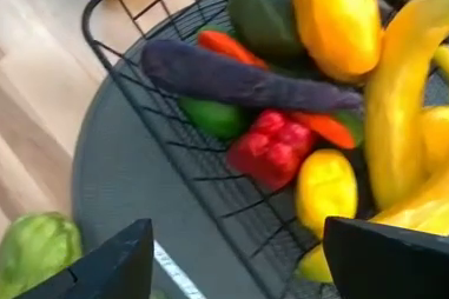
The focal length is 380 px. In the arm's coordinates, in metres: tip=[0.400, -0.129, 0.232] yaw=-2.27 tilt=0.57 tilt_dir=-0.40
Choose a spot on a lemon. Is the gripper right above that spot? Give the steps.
Lemon: at (328, 185)
Where the gripper would land: (268, 236)
Offset right in the picture ≈ 0.048 m
Offset up in the picture ≈ 0.039 m
Picture right, in the arm's axes = (cos(yaw), sin(yaw)) = (cos(-2.27), sin(-2.27)) = (-0.644, -0.765)
Picture up, in the arm's axes = (-sin(yaw), cos(yaw)) = (0.765, -0.644)
Move = offset right × picture right + offset up × picture up = 0.048 × (-0.644, -0.765) + 0.039 × (0.765, -0.644) = (-0.001, -0.062) m
New position = tip + move = (0.400, -0.129) + (-0.001, -0.062) = (0.399, -0.191) m
Length of the move = √((-0.001)² + (-0.062)²) = 0.062 m
Lined up (within 0.02 m)? 0.062 ≥ 0.02, so no
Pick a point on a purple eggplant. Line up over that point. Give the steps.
Purple eggplant: at (245, 78)
Where the gripper would land: (268, 236)
Offset right in the picture ≈ -0.010 m
Offset up in the picture ≈ 0.109 m
Picture right, in the arm's axes = (cos(yaw), sin(yaw)) = (cos(-2.27), sin(-2.27)) = (-0.644, -0.765)
Picture up, in the arm's axes = (-sin(yaw), cos(yaw)) = (0.765, -0.644)
Move = offset right × picture right + offset up × picture up = -0.010 × (-0.644, -0.765) + 0.109 × (0.765, -0.644) = (0.090, -0.063) m
New position = tip + move = (0.400, -0.129) + (0.090, -0.063) = (0.490, -0.192) m
Length of the move = √(0.090² + (-0.063)²) = 0.110 m
Already lined up (within 0.02 m)? 0.110 ≥ 0.02, so no
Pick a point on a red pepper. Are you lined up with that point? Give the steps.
Red pepper: at (269, 150)
Where the gripper would land: (268, 236)
Offset right in the picture ≈ 0.005 m
Offset up in the picture ≈ 0.061 m
Picture right, in the arm's axes = (cos(yaw), sin(yaw)) = (cos(-2.27), sin(-2.27)) = (-0.644, -0.765)
Picture up, in the arm's axes = (-sin(yaw), cos(yaw)) = (0.765, -0.644)
Move = offset right × picture right + offset up × picture up = 0.005 × (-0.644, -0.765) + 0.061 × (0.765, -0.644) = (0.043, -0.043) m
New position = tip + move = (0.400, -0.129) + (0.043, -0.043) = (0.443, -0.172) m
Length of the move = √(0.043² + (-0.043)²) = 0.061 m
Lined up (within 0.02 m)? 0.061 ≥ 0.02, so no
